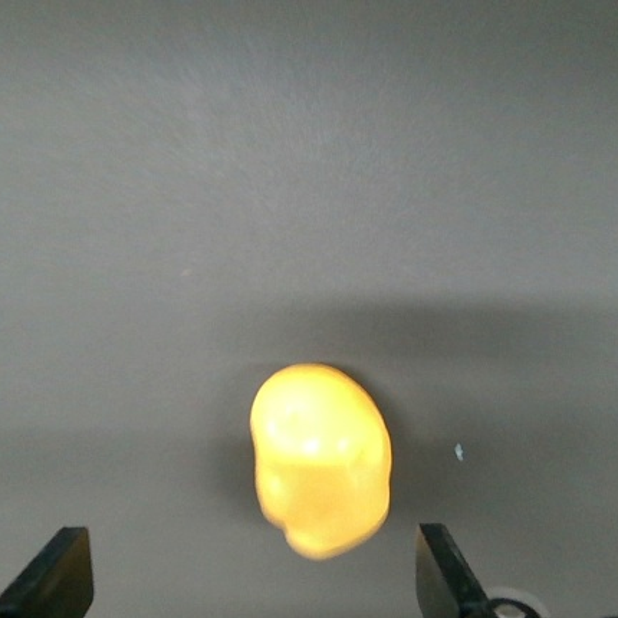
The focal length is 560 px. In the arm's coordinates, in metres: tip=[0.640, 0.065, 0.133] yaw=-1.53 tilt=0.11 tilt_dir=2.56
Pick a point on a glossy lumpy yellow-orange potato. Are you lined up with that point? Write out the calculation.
Glossy lumpy yellow-orange potato: pixel (319, 434)
Where the gripper would land: (280, 454)
Offset right in the image ≈ 0.017 m
Offset up in the image ≈ 0.009 m
Image right, in the arm's axes = (cos(yaw), sin(yaw)) = (cos(-1.53), sin(-1.53)) = (0.041, -0.999)
Image up, in the arm's axes = (-sin(yaw), cos(yaw)) = (0.999, 0.041)
Move = offset right × image right + offset up × image up = 0.017 × (0.041, -0.999) + 0.009 × (0.999, 0.041) = (0.010, -0.017) m
Target = tip + move = (0.640, 0.065) + (0.010, -0.017) = (0.650, 0.048) m
Distance to move = √(0.010² + (-0.017)²) = 0.01972 m
Lined up (within 0.02 m)? 0.01972 < 0.02, so yes
